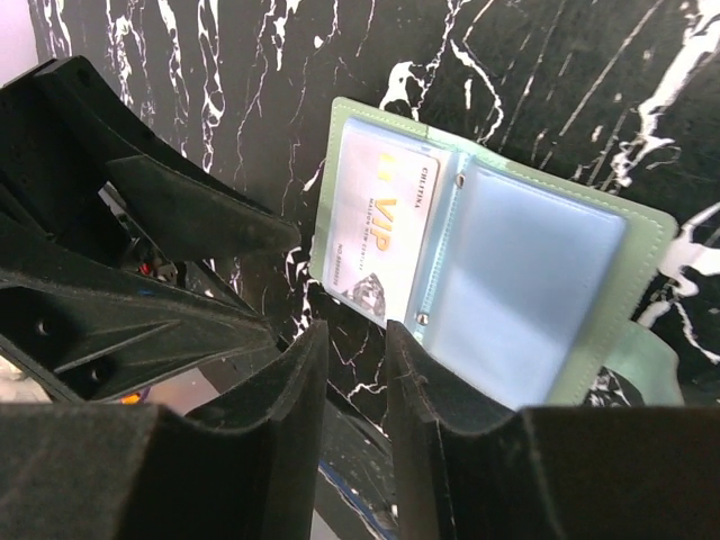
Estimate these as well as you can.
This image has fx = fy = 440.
Tell me the distance from the camera to the surface at (318,66). In meters, please.
Answer:
0.226 m.
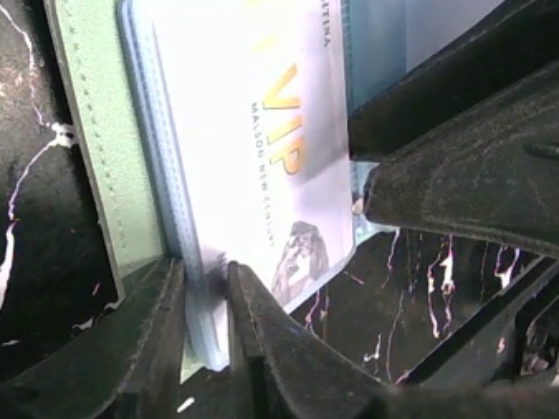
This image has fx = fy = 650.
Tell me the distance from the camera to the surface at (23,211). In meters, please.
Answer:
0.120 m.
